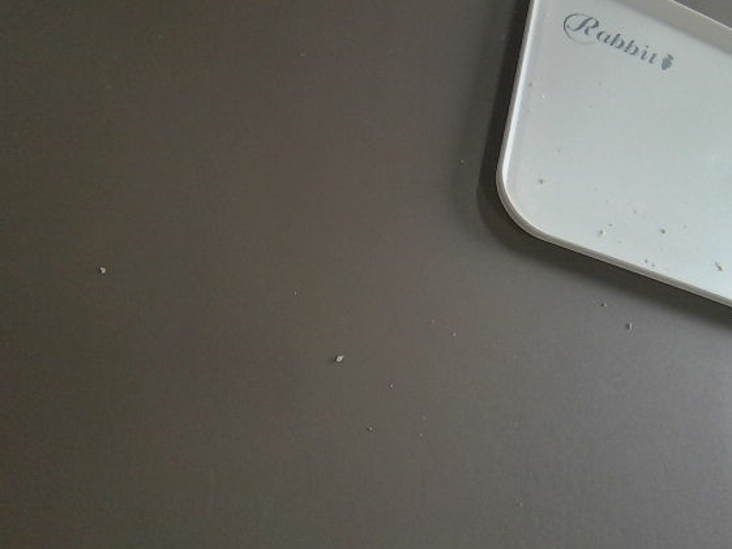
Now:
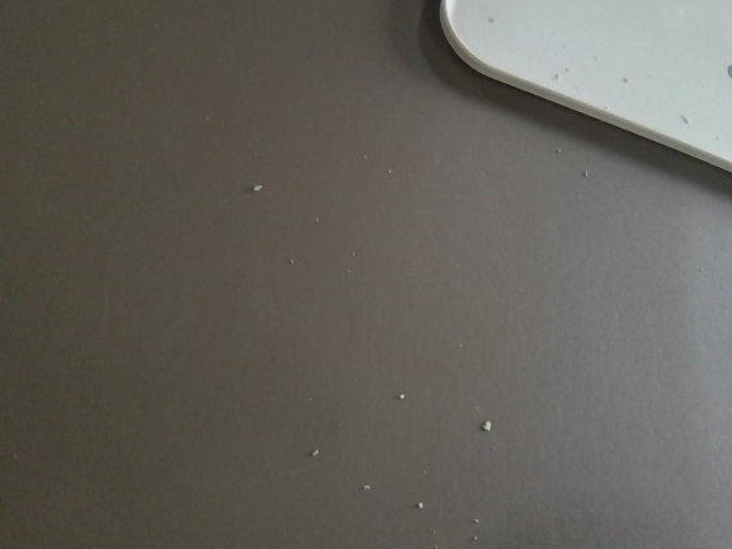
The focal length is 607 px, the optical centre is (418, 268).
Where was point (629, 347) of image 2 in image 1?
[674, 497]
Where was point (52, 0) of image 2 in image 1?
[159, 190]
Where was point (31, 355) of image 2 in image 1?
[145, 533]
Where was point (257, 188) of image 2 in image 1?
[339, 358]
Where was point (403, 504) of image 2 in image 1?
out of view
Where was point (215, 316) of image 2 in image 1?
[303, 487]
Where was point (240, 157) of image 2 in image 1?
[323, 330]
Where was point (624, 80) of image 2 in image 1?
[662, 232]
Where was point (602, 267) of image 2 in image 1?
[647, 419]
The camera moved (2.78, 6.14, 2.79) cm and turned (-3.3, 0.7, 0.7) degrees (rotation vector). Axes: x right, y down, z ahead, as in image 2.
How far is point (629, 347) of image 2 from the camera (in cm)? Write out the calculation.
Same point in image 1: (674, 497)
Lens distortion: small
Without the rotation = (674, 497) rotated by (3.3, -0.7, -0.7) degrees = (663, 454)
Disparity in y = 454 - 347 = 107 px
Pixels from centre = 454 - 268 = 186 px
Depth = (focal length * move down - pixels from centre * move ahead) / disparity = (607 * 6.14 - 186 * 2.79) / 107 = (3726.98 - 518.94) / 107 = 3208.04 / 107 = 30.0 cm
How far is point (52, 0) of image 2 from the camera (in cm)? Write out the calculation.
Same point in image 1: (159, 190)
Lens distortion: small
Without the rotation = (159, 190) rotated by (3.3, -0.7, -0.7) degrees = (147, 157)
Disparity in y = 157 - 0 = 157 px
Pixels from centre = 157 - 268 = -111 px
Depth = (focal length * move down - pixels from centre * move ahead) / disparity = (607 * 6.14 - (-111) * 2.79) / 157 = (3726.98 - (-309.69)) / 157 = 4036.67 / 157 = 25.7 cm
